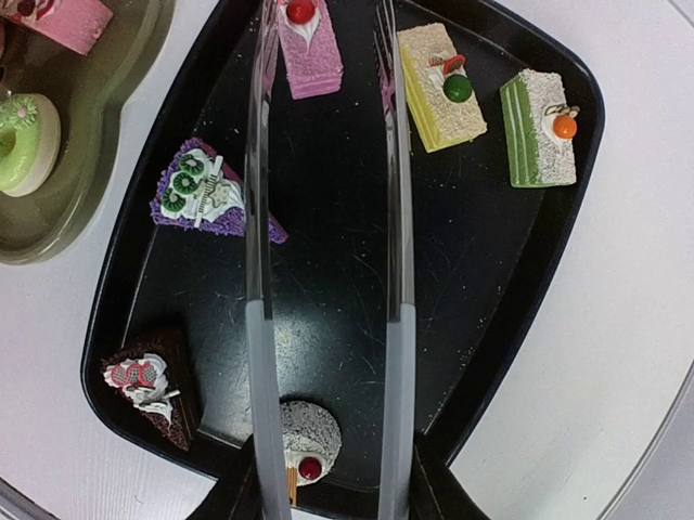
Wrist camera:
Find the displacement vector from the gripper fingertips to the pink cake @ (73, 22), in m, with components along the camera axes, x right, y down, z forward.
(-0.159, -0.195, 0.058)
